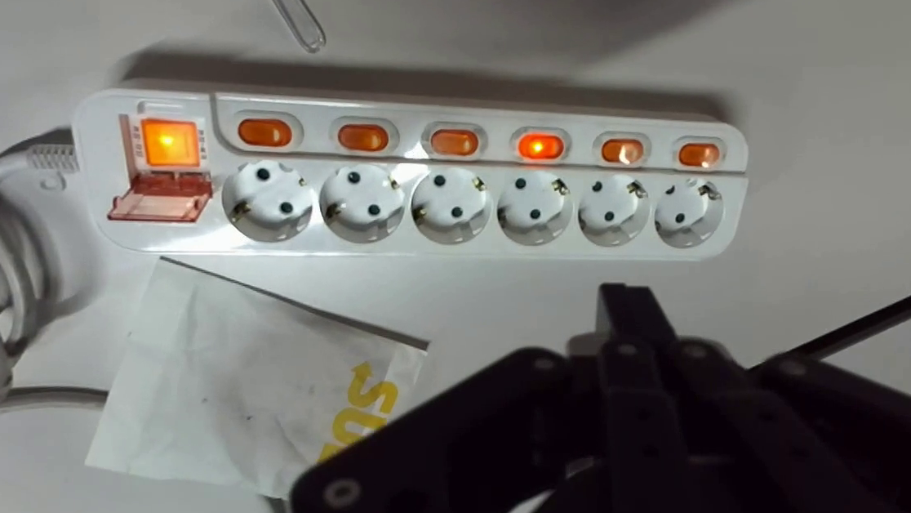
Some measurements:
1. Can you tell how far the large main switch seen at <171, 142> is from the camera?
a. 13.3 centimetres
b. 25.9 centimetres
b. 25.9 centimetres
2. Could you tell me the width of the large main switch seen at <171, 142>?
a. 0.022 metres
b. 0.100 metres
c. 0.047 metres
a. 0.022 metres
